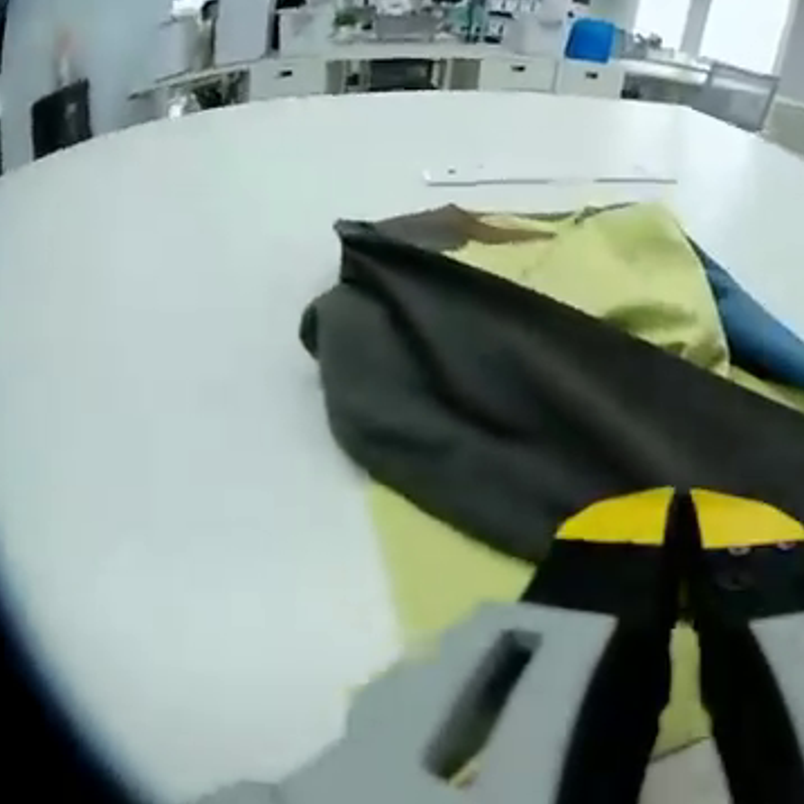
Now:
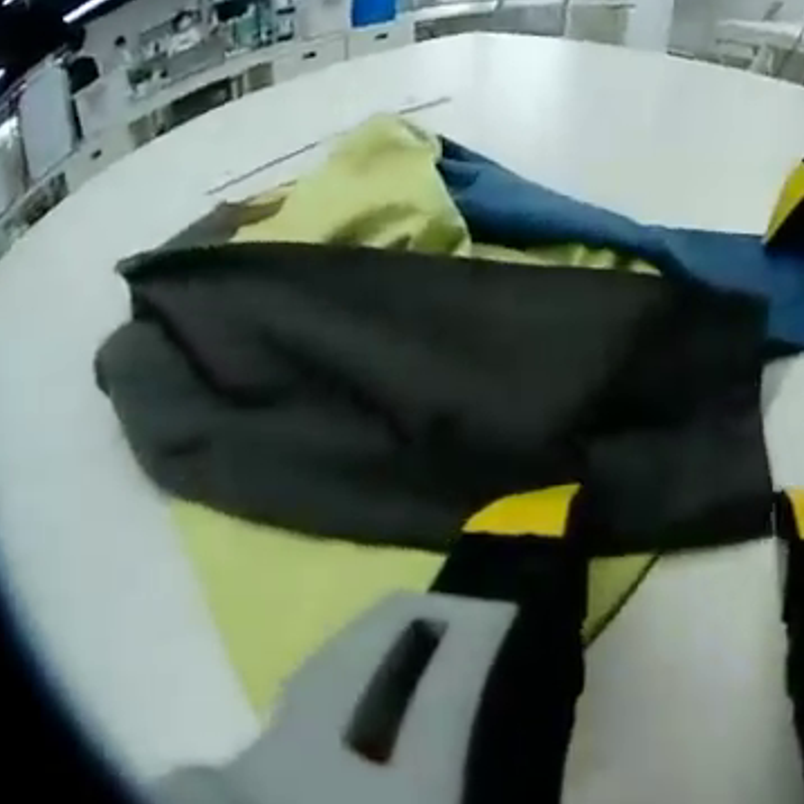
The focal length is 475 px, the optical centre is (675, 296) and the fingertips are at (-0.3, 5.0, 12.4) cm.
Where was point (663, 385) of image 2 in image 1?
out of view
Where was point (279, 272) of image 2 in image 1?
[550, 330]
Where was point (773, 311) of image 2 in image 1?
out of view
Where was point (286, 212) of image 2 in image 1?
[546, 263]
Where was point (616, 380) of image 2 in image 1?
out of view
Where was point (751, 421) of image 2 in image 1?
out of view
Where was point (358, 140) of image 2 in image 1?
[627, 222]
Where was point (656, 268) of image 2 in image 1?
out of view
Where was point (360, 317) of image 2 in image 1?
[628, 402]
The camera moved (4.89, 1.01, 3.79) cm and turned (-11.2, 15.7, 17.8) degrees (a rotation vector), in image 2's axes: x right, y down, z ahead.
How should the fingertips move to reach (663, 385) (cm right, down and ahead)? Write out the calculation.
In image 1: out of view, so can't triangulate
Depth ≈ 14.2 cm
Right of the camera = (x − centre x) × depth / focal length = (663 − 675) × 14.2 / 475 = -0.4 cm
Down from the camera = (y − centre y) × depth / focal length = (385 − 296) × 14.2 / 475 = 2.7 cm
From the fingertips = (right, down, depth) − fingertips = (-0.4, 2.7, 14.2) − (-0.3, 5.0, 12.4) = (-0.1, -2.3, 1.8) cm
Between the fingers? no
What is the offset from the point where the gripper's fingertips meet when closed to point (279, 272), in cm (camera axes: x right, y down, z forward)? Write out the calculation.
In image 1: (550, 330)
Lens distortion: too large to triangulate
Depth ≈ 13.4 cm
Right of the camera ≈ -15.2 cm
Down from the camera ≈ -0.9 cm
From the fingertips = (right, down, depth) − fingertips = (-15.2, -0.9, 13.4) − (-0.3, 5.0, 12.4) = (-14.9, -5.9, 1.0) cm
Between the fingers? no
